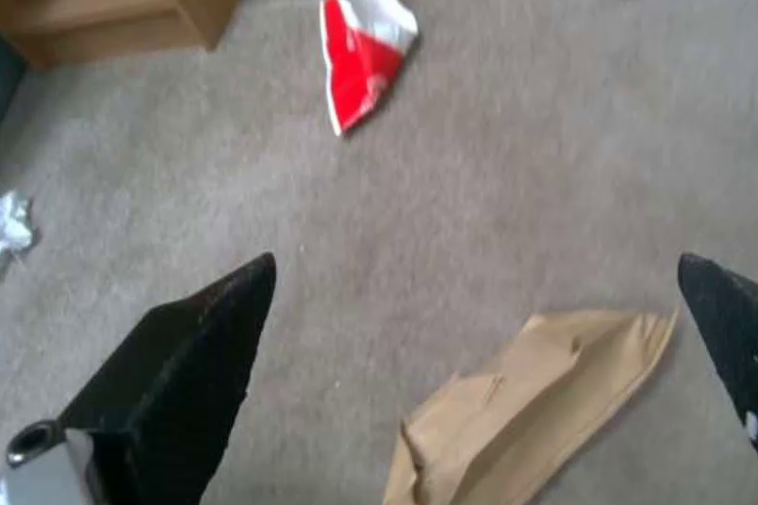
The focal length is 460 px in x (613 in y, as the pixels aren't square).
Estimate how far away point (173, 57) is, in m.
0.664
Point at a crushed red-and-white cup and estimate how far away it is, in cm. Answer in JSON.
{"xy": [364, 56], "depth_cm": 47.8}
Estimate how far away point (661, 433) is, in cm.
28.4
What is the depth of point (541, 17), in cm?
45.8
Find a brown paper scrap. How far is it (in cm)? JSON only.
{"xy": [519, 423], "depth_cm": 29.2}
